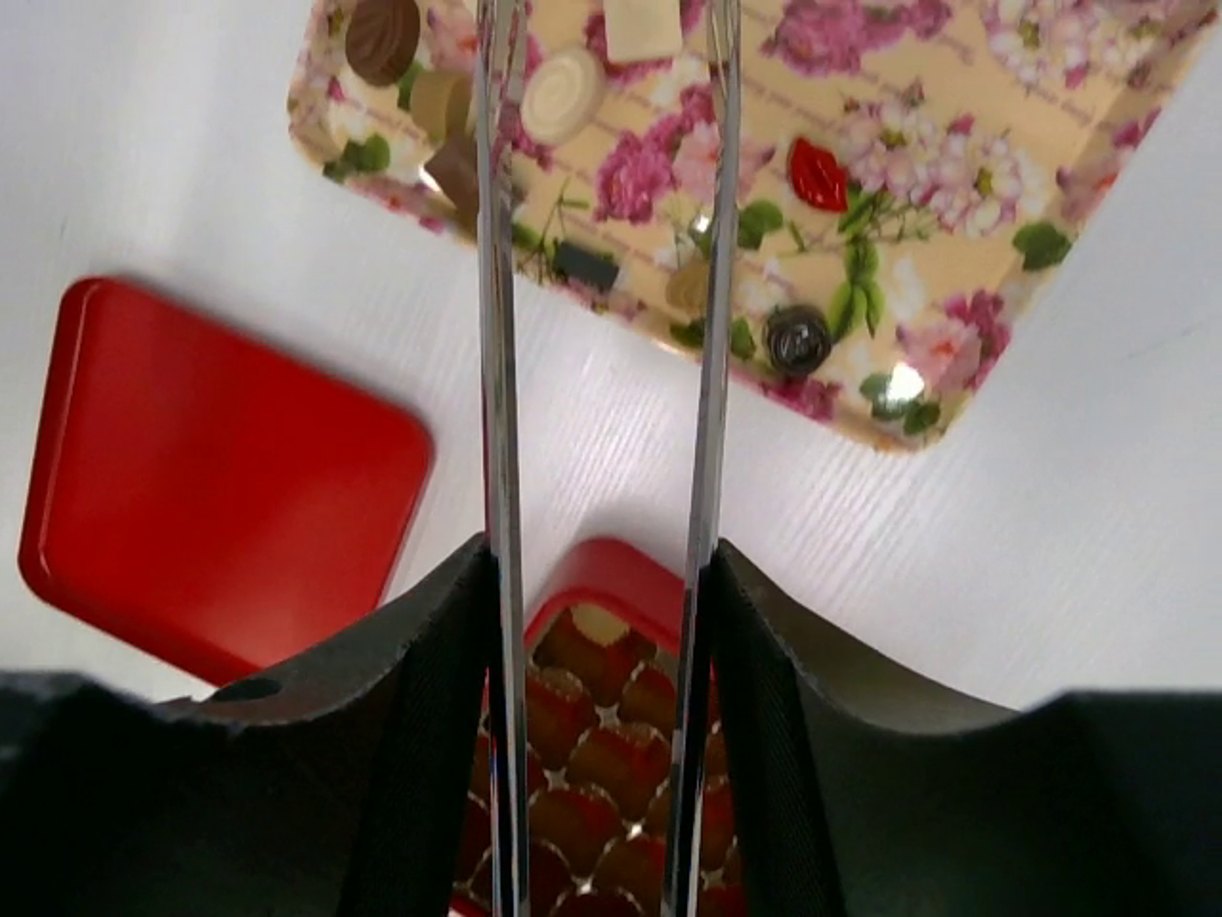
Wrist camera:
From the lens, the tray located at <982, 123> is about 27.3 centimetres away.
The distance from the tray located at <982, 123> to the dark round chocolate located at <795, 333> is 10.1 centimetres.
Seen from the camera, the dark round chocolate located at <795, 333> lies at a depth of 29.3 centimetres.
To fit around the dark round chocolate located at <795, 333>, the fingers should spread 2.4 centimetres.
